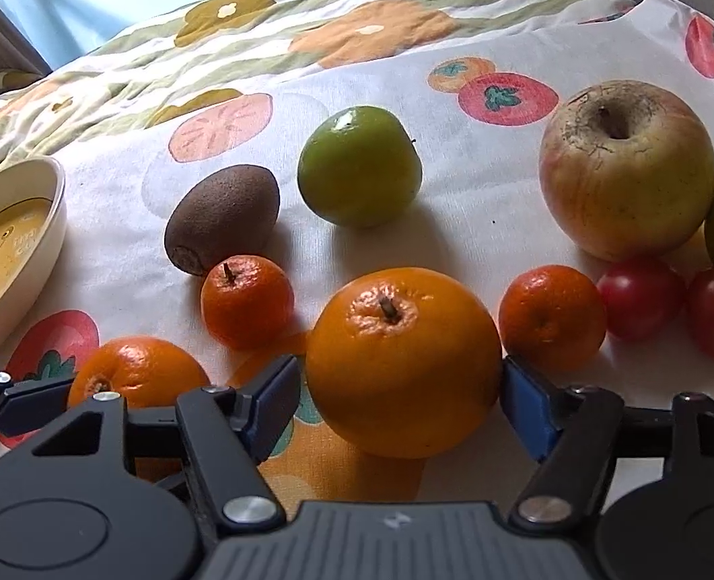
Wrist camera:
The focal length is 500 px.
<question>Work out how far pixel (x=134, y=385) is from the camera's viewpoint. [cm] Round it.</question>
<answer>15 cm</answer>
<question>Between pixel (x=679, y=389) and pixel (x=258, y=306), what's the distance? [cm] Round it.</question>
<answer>16 cm</answer>
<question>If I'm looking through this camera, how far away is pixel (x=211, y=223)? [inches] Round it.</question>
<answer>8 in</answer>
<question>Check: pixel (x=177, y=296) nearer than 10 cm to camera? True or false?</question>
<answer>False</answer>
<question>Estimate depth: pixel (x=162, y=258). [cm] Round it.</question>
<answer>25 cm</answer>
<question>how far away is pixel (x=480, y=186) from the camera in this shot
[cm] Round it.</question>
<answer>23 cm</answer>
